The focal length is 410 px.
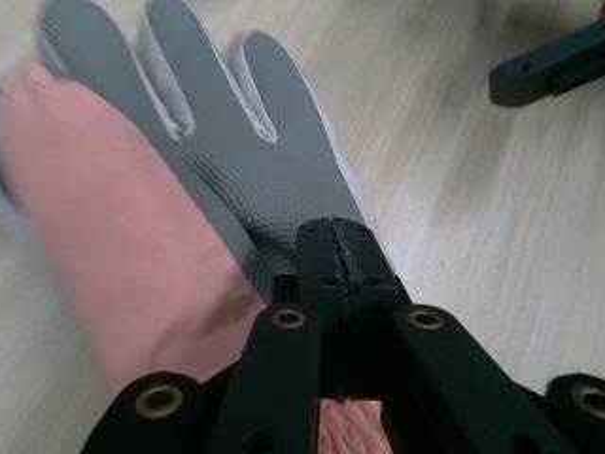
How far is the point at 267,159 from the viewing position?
0.140 meters

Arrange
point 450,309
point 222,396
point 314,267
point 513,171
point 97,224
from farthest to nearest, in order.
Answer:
point 513,171 > point 450,309 > point 97,224 > point 314,267 > point 222,396

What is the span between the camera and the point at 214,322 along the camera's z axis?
4.21 inches

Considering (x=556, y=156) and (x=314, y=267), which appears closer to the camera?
(x=314, y=267)

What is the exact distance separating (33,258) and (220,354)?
6.6 cm

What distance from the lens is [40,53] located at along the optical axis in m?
0.140

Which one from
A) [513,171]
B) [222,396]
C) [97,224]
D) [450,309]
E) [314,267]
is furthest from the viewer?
[513,171]

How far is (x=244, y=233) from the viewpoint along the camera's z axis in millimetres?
122

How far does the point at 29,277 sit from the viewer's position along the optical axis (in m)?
0.126

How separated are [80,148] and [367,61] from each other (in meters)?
0.139

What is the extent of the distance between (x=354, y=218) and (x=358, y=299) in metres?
0.068

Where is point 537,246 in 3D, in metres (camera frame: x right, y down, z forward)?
(0.107, 0.009, 0.187)

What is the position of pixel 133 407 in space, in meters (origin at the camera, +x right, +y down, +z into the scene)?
(-0.023, 0.024, 0.054)

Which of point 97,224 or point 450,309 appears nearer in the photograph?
point 97,224

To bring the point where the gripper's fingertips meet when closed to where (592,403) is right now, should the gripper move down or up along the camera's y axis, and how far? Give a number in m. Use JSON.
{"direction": "down", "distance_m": 0.017}

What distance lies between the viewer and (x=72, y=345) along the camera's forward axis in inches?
4.79

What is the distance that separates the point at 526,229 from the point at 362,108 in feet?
0.307

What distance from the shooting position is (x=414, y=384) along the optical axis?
0.204 feet

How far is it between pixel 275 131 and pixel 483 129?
11.2 centimetres

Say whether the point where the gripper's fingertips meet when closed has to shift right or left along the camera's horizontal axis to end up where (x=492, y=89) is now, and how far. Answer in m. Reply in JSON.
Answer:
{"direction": "right", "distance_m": 0.065}

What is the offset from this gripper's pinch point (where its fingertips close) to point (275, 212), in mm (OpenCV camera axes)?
(-16, -12, 14)

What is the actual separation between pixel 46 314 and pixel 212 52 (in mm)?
111

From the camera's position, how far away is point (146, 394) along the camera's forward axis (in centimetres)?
5.7

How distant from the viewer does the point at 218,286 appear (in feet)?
0.363

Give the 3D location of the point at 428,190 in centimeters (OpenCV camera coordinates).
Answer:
(5.5, -1.6, 18.2)

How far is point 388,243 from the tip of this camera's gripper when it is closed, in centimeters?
6.0

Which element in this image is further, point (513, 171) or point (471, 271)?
point (513, 171)
